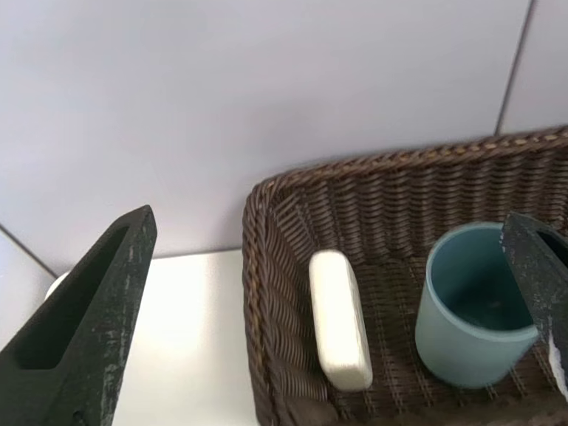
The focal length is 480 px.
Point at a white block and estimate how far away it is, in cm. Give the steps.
Location: (339, 322)
Edge pixels: (325, 249), (350, 391)
Size in pixels = √((350 − 325)² + (391 − 249)²) = 144 px
Actual size ≈ 9.6 cm
Distance from the camera = focal length × actual size / size in pixels = 480 × 9.6 / 144 = 32.0 cm
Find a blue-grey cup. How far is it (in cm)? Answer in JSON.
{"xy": [473, 348], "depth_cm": 26.3}
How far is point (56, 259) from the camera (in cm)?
44.3
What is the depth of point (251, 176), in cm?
35.8
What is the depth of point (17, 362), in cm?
7.5
